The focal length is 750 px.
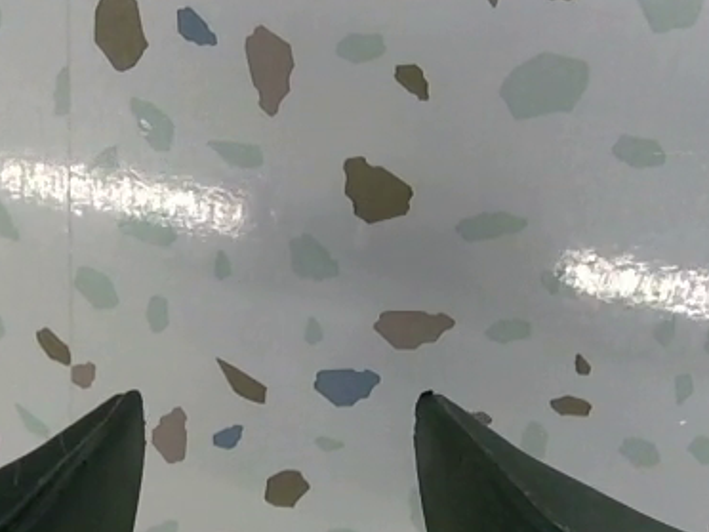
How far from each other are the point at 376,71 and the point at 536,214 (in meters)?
0.053

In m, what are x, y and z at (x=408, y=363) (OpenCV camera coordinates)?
(0.015, 0.027, 0.209)

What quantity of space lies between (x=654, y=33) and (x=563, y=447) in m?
0.107

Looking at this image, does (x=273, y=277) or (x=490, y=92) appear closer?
(x=490, y=92)

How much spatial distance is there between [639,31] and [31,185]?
0.162m

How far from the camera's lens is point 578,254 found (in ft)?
0.633

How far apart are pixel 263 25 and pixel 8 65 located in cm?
7.3

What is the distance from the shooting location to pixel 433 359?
20.8cm

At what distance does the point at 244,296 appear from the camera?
210 millimetres

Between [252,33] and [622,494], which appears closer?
[252,33]

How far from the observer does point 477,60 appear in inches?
7.19

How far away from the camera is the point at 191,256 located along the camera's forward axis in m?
0.209

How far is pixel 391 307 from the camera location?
20.5 cm

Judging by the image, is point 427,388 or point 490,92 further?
point 427,388

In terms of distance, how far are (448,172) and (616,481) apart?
0.322 feet

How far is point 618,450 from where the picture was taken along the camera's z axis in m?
0.208

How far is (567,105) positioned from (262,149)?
0.075 m

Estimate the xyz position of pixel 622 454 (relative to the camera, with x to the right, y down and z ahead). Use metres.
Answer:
(0.073, 0.052, 0.208)

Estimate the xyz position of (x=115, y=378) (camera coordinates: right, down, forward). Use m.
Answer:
(-0.074, 0.035, 0.226)

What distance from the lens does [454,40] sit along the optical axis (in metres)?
0.182

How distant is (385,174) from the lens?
19.4 centimetres
